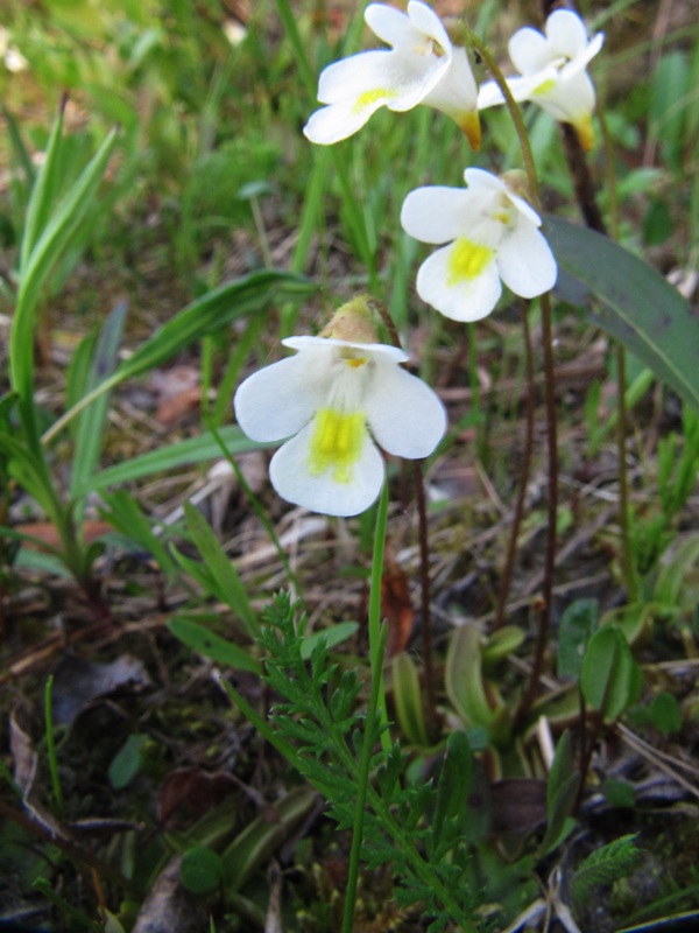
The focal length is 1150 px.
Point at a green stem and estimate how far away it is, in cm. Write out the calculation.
Pixel: (549, 384)
Opposite edges: (479, 39), (521, 720)
Span in pixels = √((521 − 479)² + (720 − 39)²) = 682 px
True span ≈ 4.9 cm
Distance from the camera = focal length × true span / span in pixels = 1150 × 4.9 / 682 = 8.3 cm
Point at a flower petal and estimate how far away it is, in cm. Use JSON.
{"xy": [344, 344], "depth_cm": 7.0}
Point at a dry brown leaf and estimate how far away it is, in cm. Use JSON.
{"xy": [396, 604], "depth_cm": 9.6}
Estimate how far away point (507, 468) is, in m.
0.121
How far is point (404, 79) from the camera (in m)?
0.077
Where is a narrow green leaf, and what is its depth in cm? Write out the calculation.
Pixel: (47, 261)
Opposite edges: (14, 387), (112, 131)
Span in pixels = √((112 − 14)² + (387 − 131)²) = 274 px
True span ≈ 2.4 cm
Distance from the camera = focal length × true span / span in pixels = 1150 × 2.4 / 274 = 10.1 cm
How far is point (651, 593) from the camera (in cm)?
10.1
